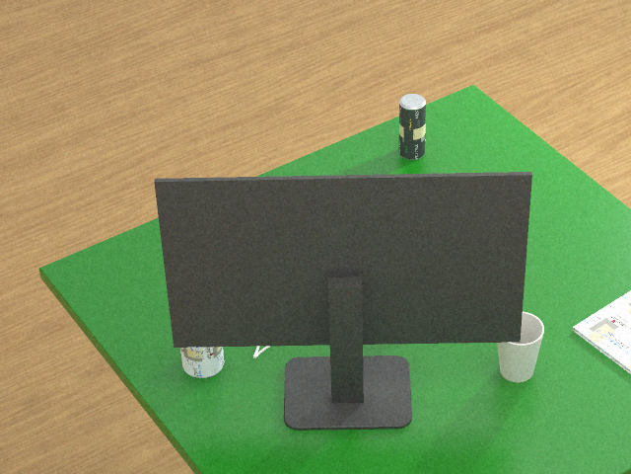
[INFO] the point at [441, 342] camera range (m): 2.80
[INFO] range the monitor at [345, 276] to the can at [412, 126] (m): 0.69
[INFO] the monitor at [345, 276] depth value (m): 2.71
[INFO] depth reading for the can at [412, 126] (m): 3.32
